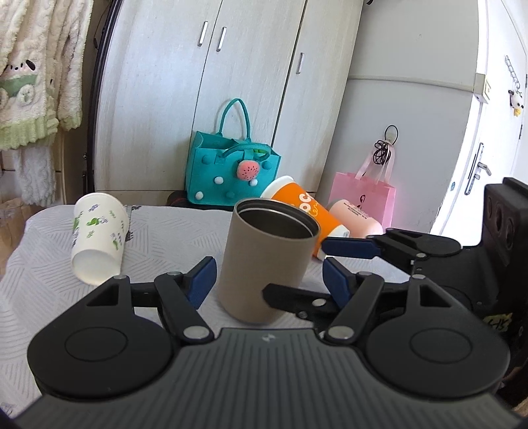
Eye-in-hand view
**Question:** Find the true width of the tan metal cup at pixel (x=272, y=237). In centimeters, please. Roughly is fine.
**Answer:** About 7 centimeters.

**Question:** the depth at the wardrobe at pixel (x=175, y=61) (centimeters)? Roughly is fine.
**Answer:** About 70 centimeters.

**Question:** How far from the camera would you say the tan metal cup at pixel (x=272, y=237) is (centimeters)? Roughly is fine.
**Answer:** About 18 centimeters.

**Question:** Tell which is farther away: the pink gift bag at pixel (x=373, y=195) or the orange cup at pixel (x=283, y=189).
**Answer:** The pink gift bag.

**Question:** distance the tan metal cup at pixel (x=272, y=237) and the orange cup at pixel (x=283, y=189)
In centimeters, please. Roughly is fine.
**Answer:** About 21 centimeters.

